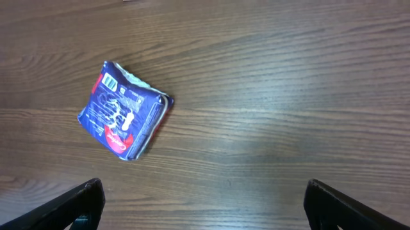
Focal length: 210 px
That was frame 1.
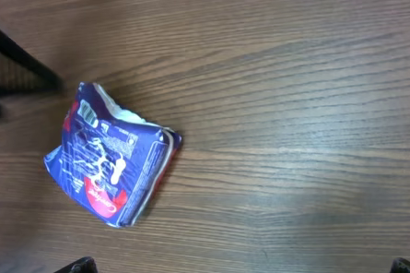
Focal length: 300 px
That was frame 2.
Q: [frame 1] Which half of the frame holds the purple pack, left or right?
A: Left
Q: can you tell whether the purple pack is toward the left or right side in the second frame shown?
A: Left
